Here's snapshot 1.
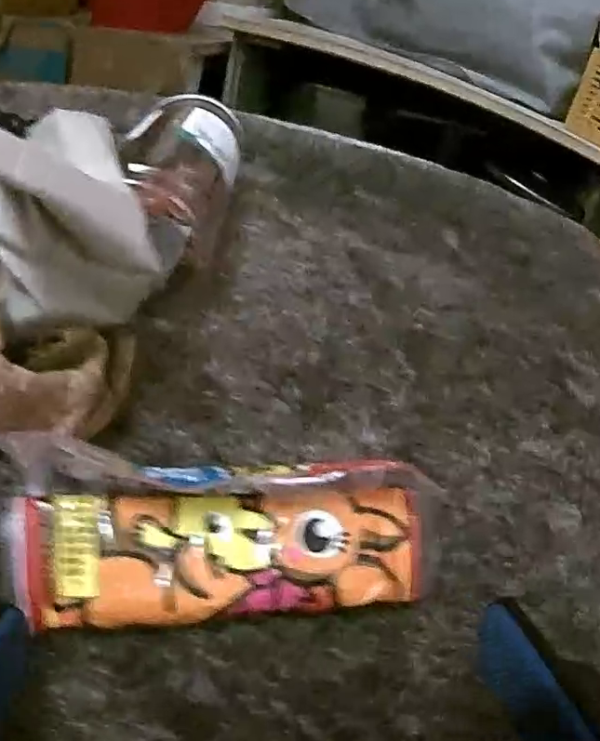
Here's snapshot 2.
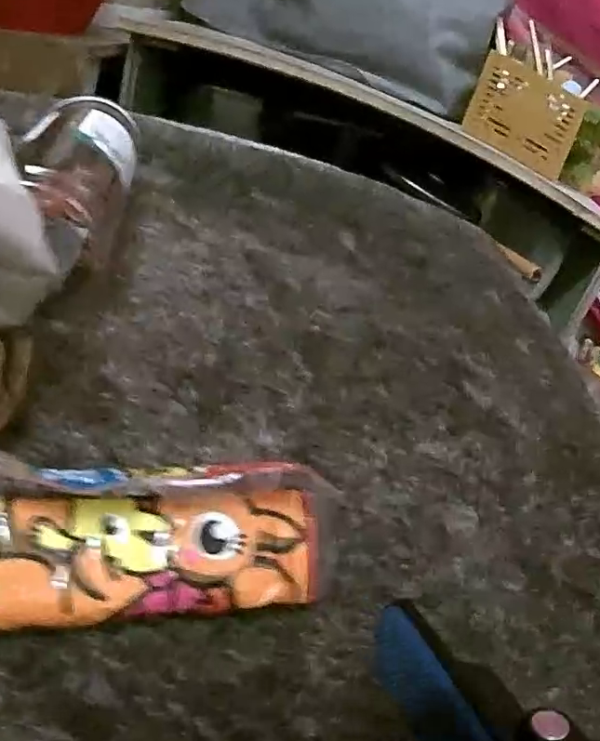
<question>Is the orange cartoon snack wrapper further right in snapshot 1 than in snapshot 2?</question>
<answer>yes</answer>
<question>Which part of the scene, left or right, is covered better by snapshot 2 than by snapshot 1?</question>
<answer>right</answer>
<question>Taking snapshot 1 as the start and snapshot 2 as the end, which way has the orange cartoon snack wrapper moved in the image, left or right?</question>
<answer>left</answer>
